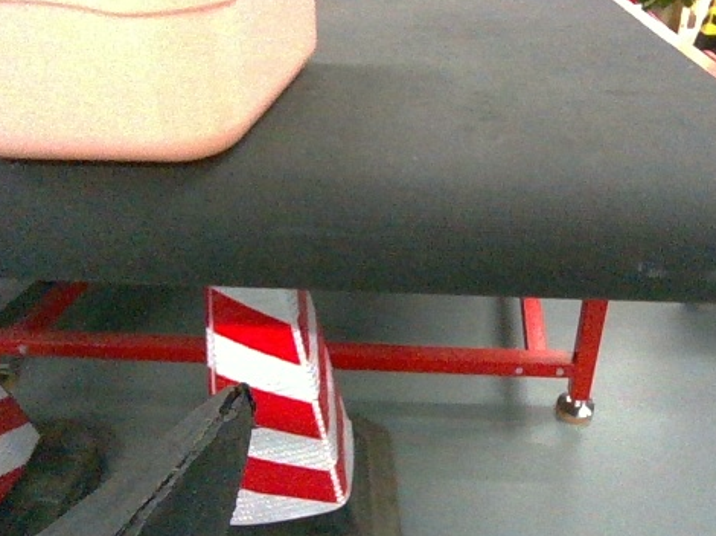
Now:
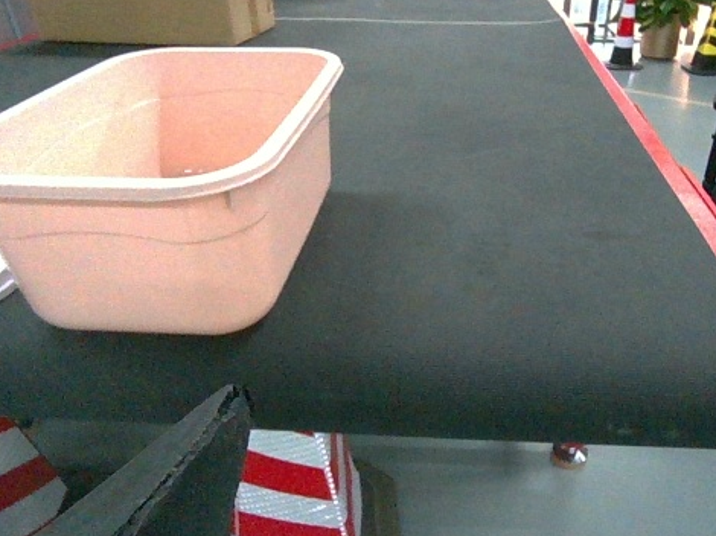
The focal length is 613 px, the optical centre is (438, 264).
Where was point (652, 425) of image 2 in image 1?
[690, 262]
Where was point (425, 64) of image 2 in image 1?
out of view
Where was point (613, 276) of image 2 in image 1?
[637, 122]
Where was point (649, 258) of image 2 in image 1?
[677, 110]
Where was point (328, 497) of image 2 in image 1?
[316, 435]
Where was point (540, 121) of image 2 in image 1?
[546, 21]
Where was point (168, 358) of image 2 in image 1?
[117, 188]
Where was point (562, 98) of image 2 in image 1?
[570, 7]
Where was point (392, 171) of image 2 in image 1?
[385, 52]
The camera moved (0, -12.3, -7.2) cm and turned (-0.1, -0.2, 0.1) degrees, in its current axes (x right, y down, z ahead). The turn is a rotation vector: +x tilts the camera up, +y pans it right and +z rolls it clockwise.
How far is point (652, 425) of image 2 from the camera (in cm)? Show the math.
In image 1: (690, 262)
Lens distortion: small
With the camera's turn undone = (690, 262) rotated by (0.1, 0.2, -0.1) degrees = (693, 260)
Parallax in y = 260 - 425 = -165 px
Pixels from centre = 260 - 264 = -4 px
Depth = (focal length · move down - pixels from centre · move ahead) / parallax = (613 · (-12.3) - (-4) · (-7.2)) / (-165) = (-7539.9 - 28.8) / (-165) = -7568.7 / (-165) = 45.9 cm
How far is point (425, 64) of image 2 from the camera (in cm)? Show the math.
In image 1: out of view, so can't triangulate
Depth ≈ 120.1 cm
